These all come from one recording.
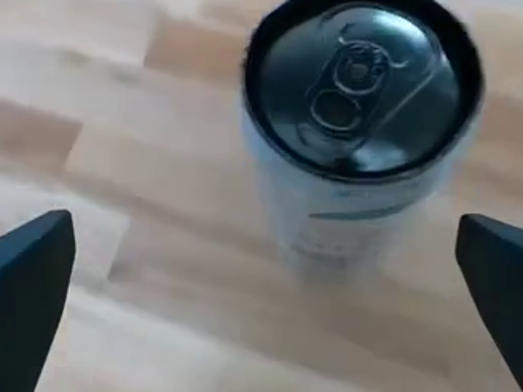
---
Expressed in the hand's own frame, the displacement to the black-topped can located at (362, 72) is 0.8 inches right, 1.1 inches up and 0.9 inches forward.
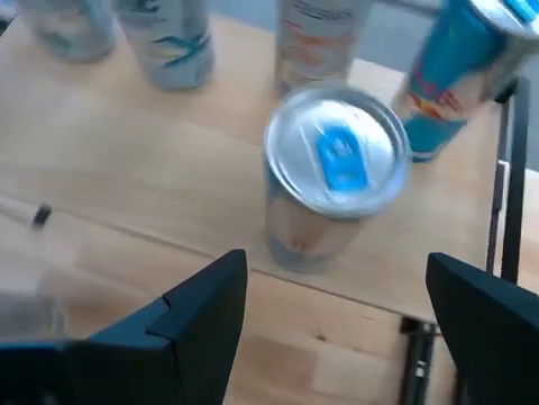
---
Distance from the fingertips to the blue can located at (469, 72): 5.4 inches.
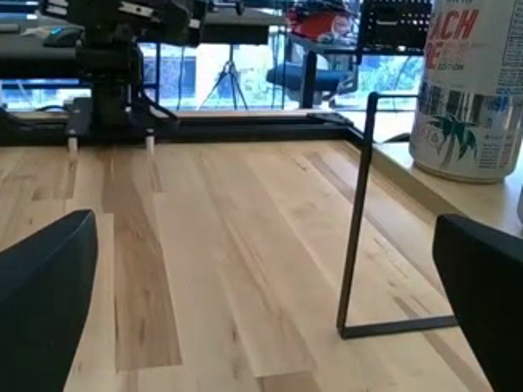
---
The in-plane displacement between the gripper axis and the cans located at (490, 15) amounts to 4.6 inches right and 1.0 inches up.
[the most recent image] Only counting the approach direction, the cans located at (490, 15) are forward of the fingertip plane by 6.3 inches.
